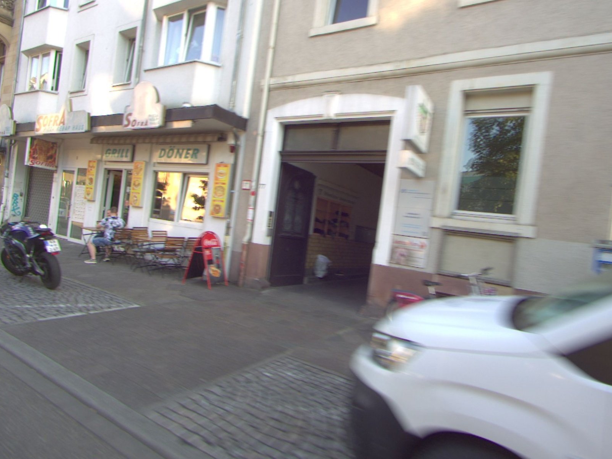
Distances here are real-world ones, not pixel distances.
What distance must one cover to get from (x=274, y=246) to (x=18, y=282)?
4.67 metres

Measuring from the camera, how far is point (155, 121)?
8.63 metres

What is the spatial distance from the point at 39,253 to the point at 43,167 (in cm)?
827

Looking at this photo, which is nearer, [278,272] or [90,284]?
[90,284]

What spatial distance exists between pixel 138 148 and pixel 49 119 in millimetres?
3020

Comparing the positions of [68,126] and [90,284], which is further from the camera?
[68,126]

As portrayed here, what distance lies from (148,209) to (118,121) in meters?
2.29

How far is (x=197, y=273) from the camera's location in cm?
810

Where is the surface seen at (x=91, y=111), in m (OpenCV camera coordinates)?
(-6.68, -3.53, 12.01)

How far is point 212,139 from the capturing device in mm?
8879

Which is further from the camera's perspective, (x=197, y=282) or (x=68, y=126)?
(x=68, y=126)

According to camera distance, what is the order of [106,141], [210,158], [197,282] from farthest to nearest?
1. [106,141]
2. [210,158]
3. [197,282]

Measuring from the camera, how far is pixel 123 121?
924 cm

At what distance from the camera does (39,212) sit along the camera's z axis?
1595 centimetres

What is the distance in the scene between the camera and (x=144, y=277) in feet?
26.8

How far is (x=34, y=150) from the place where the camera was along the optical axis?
1270 centimetres

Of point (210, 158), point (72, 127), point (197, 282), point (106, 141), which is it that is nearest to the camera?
point (197, 282)

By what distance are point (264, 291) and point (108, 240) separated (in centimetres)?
419

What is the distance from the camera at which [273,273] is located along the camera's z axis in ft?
27.7

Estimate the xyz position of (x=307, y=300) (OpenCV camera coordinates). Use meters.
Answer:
(0.01, 1.36, 7.43)

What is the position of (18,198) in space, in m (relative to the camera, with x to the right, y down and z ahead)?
(-11.45, -1.17, 15.37)

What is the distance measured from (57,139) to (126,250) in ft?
22.0

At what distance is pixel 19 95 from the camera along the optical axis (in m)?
14.0
